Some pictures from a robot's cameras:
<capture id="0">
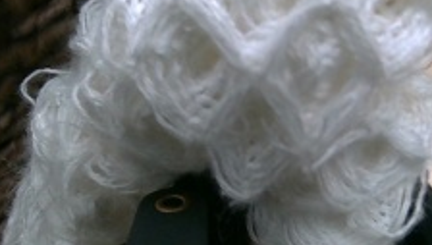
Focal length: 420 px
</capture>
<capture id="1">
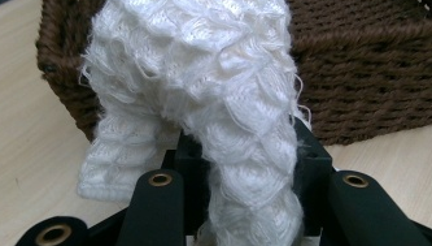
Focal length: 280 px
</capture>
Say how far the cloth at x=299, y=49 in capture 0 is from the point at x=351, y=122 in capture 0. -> Around 1.4 cm.
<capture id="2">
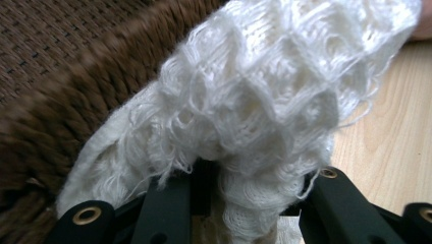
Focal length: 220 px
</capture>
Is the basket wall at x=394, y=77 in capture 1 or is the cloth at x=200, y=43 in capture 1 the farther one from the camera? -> The basket wall.
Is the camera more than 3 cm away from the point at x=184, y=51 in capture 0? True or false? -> True.
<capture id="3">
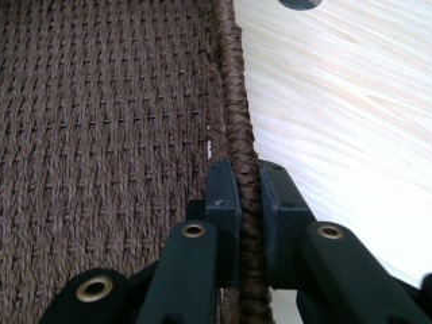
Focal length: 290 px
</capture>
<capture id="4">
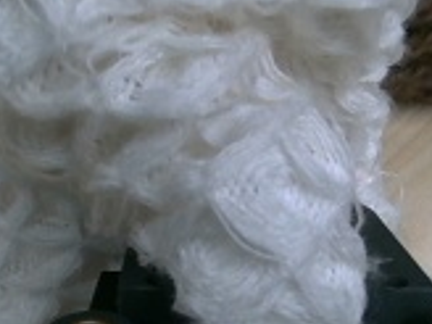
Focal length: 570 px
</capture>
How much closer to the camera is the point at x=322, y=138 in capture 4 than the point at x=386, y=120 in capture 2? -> 11.6 cm.
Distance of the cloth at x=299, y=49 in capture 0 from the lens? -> Around 5.5 cm.
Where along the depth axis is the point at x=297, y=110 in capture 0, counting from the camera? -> Around 5.8 cm.
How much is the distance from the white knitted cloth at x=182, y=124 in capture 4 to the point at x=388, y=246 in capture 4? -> Around 3.8 cm.
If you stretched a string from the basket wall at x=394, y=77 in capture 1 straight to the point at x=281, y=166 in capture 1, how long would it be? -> Around 14.6 cm.
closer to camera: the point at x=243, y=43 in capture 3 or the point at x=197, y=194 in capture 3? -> The point at x=197, y=194 in capture 3.
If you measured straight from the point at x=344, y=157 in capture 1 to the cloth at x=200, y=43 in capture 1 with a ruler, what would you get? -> Around 20.7 cm.
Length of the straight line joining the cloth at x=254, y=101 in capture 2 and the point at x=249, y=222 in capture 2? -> Around 4.1 cm.
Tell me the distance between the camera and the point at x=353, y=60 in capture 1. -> Around 14.8 cm.
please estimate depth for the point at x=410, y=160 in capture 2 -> Around 17.1 cm.
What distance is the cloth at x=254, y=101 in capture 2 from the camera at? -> Around 5.5 cm.
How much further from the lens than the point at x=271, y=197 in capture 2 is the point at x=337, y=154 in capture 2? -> Around 10.5 cm.
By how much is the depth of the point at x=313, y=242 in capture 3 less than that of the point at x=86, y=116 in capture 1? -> 6.3 cm.
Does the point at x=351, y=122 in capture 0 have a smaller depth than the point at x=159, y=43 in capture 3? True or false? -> True.
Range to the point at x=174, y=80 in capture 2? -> Around 6.2 cm.
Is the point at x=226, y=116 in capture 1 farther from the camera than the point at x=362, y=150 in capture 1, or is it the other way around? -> The point at x=362, y=150 in capture 1.
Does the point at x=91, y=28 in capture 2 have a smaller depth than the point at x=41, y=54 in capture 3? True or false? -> True.
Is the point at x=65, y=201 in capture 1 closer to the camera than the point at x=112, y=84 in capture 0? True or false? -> False.
